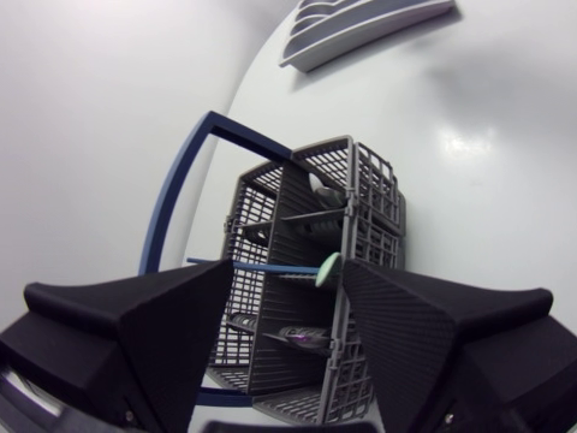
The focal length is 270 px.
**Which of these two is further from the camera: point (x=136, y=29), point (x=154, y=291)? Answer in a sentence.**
When point (x=136, y=29) and point (x=154, y=291) are compared by camera distance, the farther is point (x=136, y=29).

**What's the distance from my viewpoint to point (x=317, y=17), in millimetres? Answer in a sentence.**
The distance between the lens and point (x=317, y=17) is 481 mm.

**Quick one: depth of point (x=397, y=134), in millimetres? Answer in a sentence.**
The camera depth at point (x=397, y=134) is 310 mm.

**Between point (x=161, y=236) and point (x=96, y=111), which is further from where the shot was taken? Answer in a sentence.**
Of point (x=96, y=111) and point (x=161, y=236), the one farther from the camera is point (x=96, y=111).

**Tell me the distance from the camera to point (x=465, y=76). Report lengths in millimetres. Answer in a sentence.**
From the lens, point (x=465, y=76) is about 253 mm away.

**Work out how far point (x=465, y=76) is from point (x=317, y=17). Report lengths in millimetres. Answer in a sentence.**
A string stretched from point (x=465, y=76) to point (x=317, y=17) would measure 384 mm.

